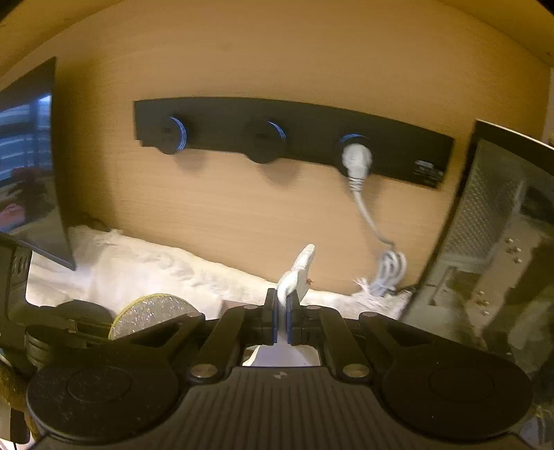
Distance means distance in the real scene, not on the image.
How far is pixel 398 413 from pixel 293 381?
0.085 feet

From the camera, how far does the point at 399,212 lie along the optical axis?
0.38m

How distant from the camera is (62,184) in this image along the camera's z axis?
0.45 meters

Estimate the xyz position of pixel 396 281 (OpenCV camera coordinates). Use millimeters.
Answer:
(199, 79, 396)

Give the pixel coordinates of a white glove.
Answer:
[296, 277]

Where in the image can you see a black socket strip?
(294,138)

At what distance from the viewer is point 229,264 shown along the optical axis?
49.6 centimetres

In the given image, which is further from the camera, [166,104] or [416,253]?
[416,253]

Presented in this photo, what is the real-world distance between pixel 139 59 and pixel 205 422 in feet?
1.55

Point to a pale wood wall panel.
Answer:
(277,215)

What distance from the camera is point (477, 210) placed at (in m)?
0.26

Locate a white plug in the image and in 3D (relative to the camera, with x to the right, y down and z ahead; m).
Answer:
(357, 161), at (0.097, -0.091, 0.301)

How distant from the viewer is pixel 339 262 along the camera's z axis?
1.491 ft

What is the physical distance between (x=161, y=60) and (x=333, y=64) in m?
0.26

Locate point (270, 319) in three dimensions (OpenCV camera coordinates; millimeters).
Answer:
(-3, 33, 95)

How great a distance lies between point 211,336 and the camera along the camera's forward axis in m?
0.07

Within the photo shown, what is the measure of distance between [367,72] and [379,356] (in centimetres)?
34.2

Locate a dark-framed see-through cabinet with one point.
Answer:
(502, 249)

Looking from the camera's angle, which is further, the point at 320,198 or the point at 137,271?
the point at 137,271

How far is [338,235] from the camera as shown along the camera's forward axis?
0.43m

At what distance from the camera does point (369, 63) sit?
10.67 inches

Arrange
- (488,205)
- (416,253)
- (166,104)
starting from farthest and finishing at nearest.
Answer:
(416,253)
(166,104)
(488,205)
